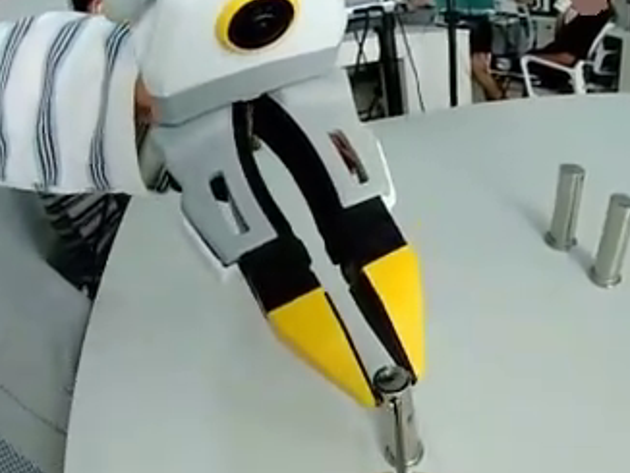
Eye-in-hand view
The surface at (528,192) is at a depth of 0.354m.
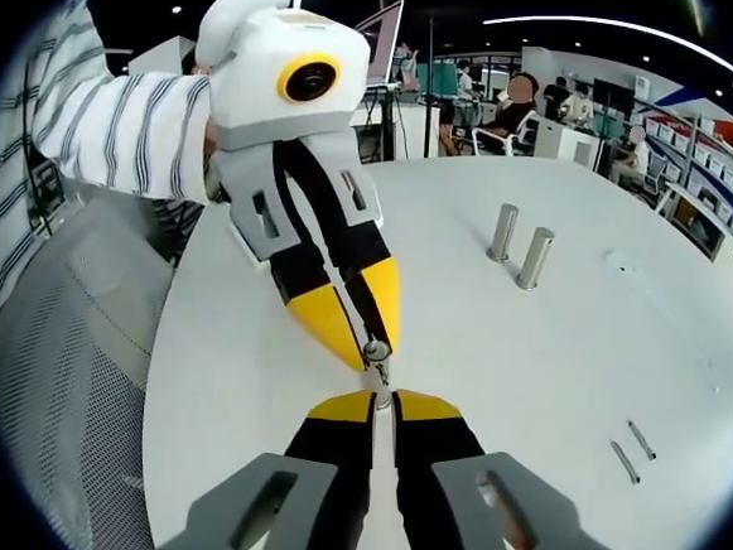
The surface at (522,143) is at a depth of 2.871m.
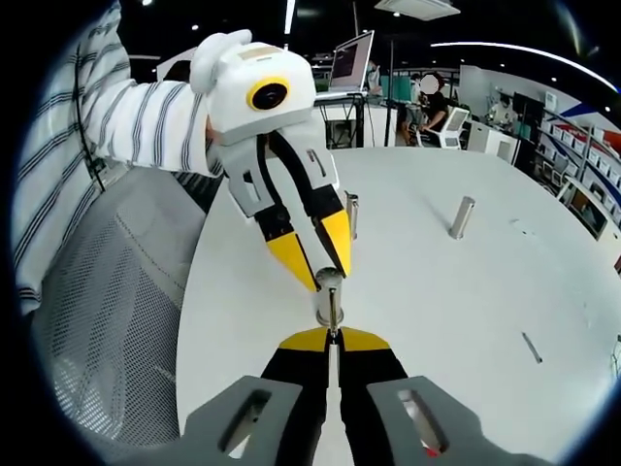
The surface at (486,289) is at a depth of 0.193m.
